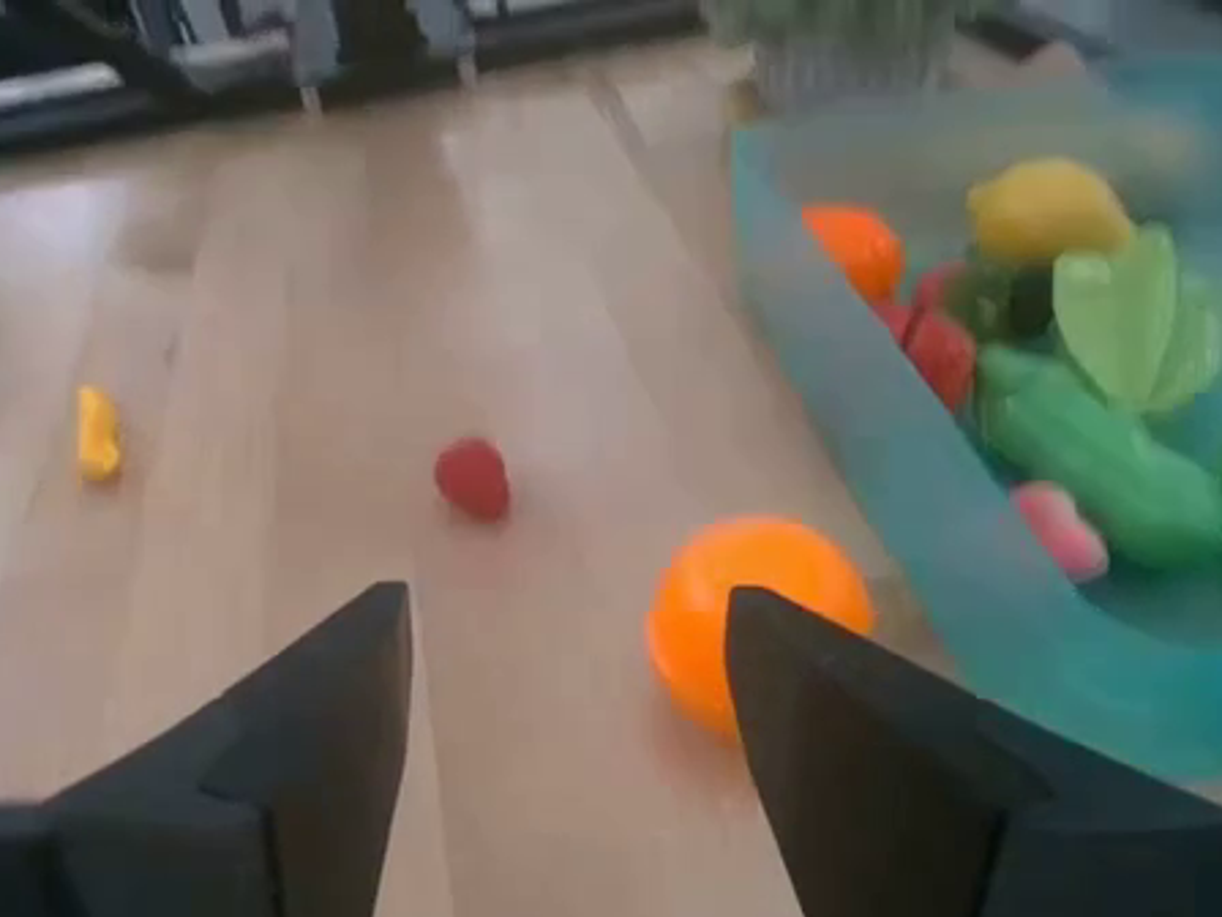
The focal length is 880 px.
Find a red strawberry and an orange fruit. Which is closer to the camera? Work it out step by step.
Red strawberry: pixel (470, 465), depth: about 29.1 cm
Orange fruit: pixel (863, 246), depth: about 32.1 cm
Depths: 29.1 < 32.1
Closer: red strawberry
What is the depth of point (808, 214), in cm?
34.1
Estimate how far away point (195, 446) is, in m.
0.34
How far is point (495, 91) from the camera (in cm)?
58.7
